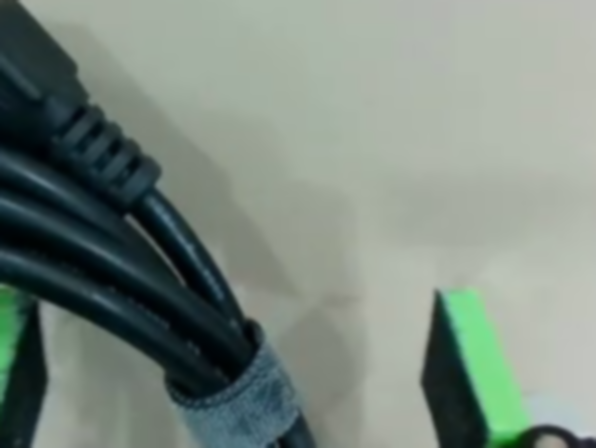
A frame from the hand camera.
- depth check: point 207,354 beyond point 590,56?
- No.
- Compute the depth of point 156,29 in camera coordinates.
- 15.4 cm.
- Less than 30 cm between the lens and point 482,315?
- Yes.
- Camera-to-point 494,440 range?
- 10.7 cm.
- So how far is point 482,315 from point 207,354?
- 4.6 cm.
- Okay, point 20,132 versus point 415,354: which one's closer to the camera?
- Point 20,132.
